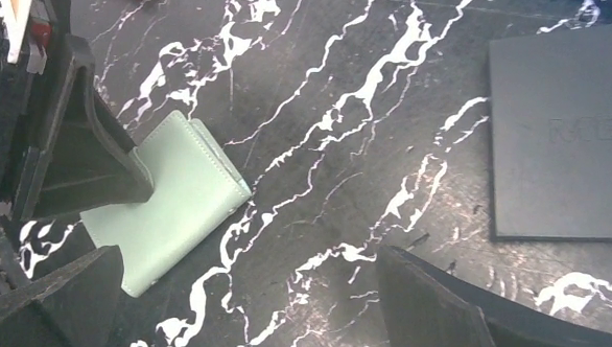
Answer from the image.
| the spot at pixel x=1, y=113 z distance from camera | 182 millimeters |
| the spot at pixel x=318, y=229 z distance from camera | 271 millimeters |
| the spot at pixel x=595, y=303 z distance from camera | 226 millimeters |
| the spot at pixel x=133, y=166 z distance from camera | 256 millimeters |
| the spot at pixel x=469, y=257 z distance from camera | 245 millimeters |
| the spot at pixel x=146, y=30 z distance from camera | 343 millimeters |
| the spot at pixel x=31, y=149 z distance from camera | 196 millimeters |
